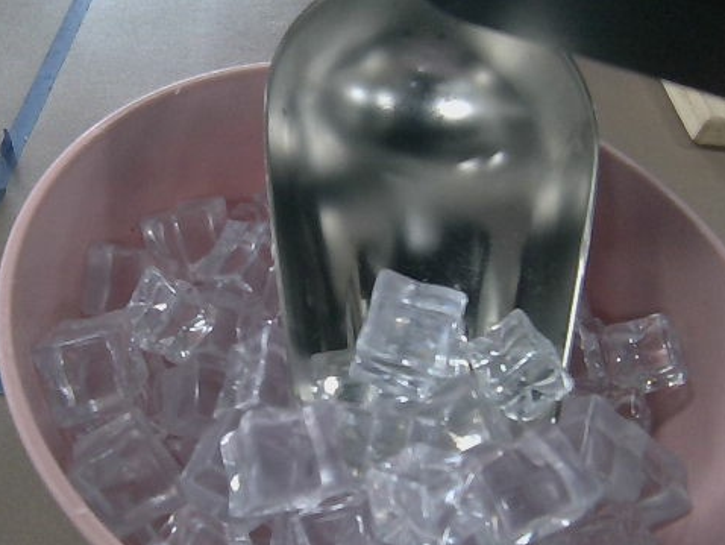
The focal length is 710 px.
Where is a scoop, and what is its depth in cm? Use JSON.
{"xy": [431, 140], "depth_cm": 19.3}
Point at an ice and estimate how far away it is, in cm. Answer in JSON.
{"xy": [88, 365], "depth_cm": 18.8}
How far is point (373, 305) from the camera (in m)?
0.188
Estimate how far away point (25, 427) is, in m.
0.156
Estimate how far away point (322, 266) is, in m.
0.193
